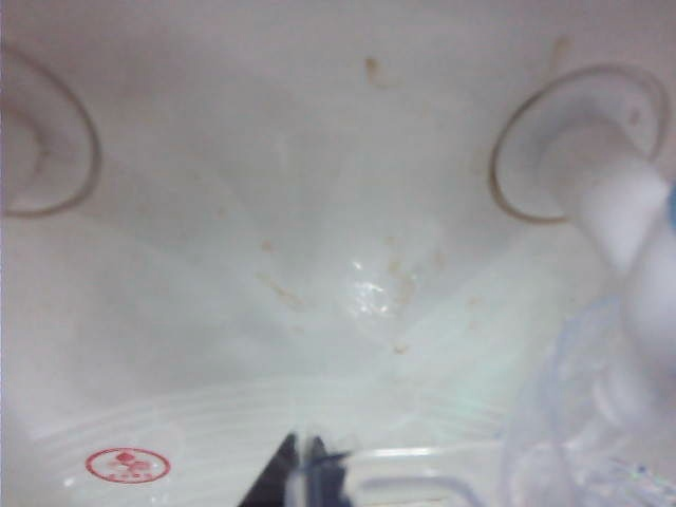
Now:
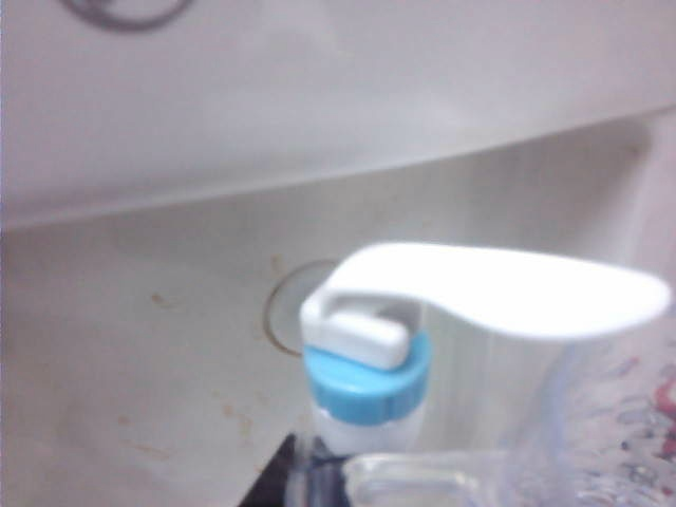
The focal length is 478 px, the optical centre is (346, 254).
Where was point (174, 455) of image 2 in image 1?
[311, 309]
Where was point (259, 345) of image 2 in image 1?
[470, 185]
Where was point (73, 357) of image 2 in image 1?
[228, 133]
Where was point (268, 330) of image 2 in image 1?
[493, 163]
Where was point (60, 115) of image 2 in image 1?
out of view
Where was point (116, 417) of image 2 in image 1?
[259, 240]
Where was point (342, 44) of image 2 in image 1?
out of view
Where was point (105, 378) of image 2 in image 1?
[260, 179]
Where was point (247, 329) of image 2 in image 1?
[467, 154]
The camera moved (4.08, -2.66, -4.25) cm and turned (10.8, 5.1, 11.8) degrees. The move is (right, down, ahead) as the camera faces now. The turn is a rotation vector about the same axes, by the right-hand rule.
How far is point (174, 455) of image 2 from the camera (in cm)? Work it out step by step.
In image 1: (311, 309)
Lens distortion: small
Without the rotation = (311, 309) rotated by (-10.8, -5.1, -11.8) degrees = (288, 415)
Disparity in x = 288 − 174 = 114 px
Pixels from centre = 288 − 346 = -58 px
Depth = (focal length × move right − pixels from centre × move ahead) ÷ disparity = (478 × 4.08 − (-58) × (-4.25)) ÷ 114 = (1950.24 − 246.5) ÷ 114 = 1703.74 ÷ 114 = 14.9 cm
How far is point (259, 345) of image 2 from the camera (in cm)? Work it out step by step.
In image 1: (470, 185)
Lens distortion: small
Without the rotation = (470, 185) rotated by (-10.8, -5.1, -11.8) degrees = (417, 257)
Disparity in x = 417 − 259 = 158 px
Pixels from centre = 417 − 346 = 71 px
Depth = (focal length × move right − pixels from centre × move ahead) ÷ disparity = (478 × 4.08 − 71 × (-4.25)) ÷ 158 = (1950.24 − (-301.75)) ÷ 158 = 2251.99 ÷ 158 = 14.3 cm
